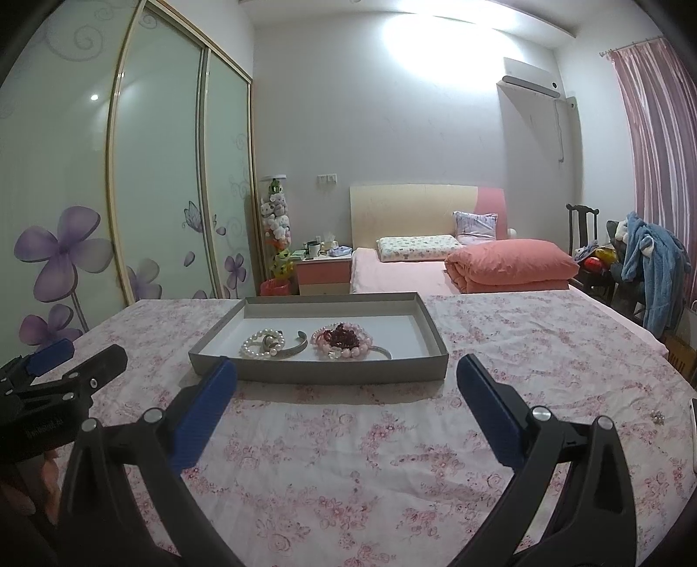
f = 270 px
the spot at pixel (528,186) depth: 211.5 centimetres.
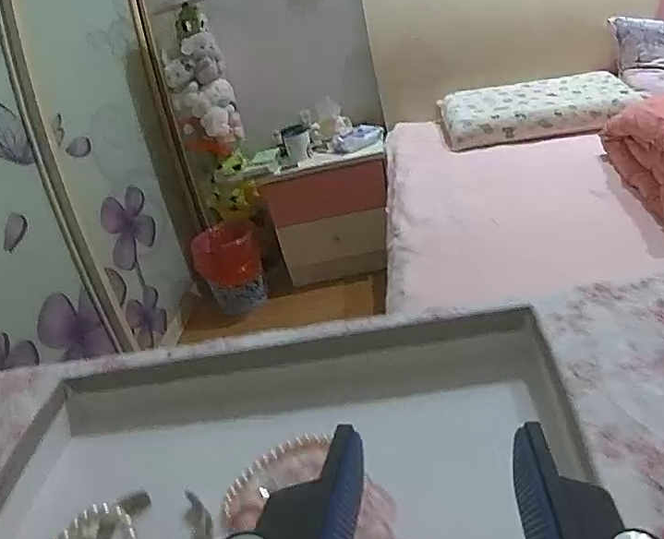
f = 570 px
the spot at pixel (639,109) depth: 113.6 centimetres.
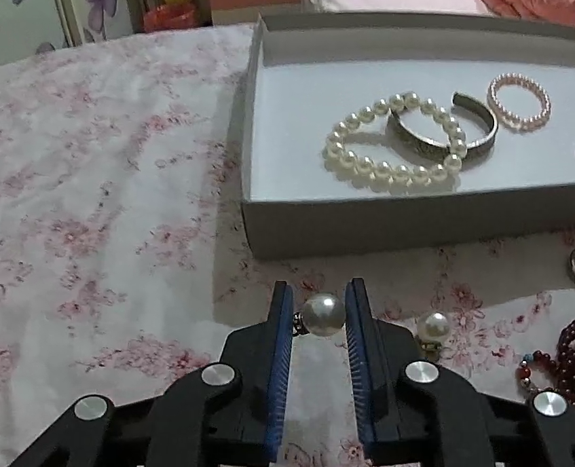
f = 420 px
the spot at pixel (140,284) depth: 17.4 centimetres.
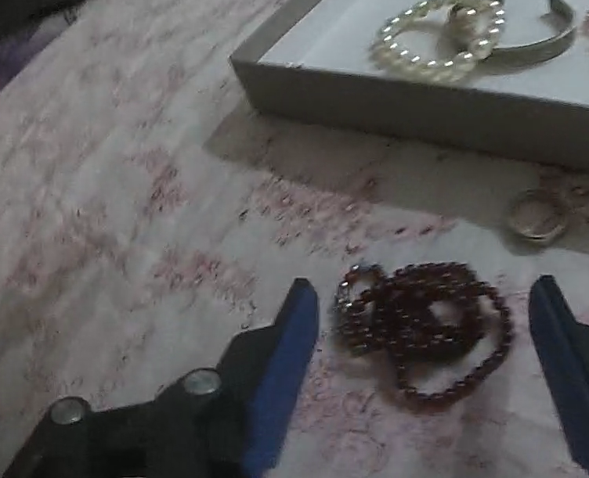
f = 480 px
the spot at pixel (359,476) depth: 12.6 centimetres.
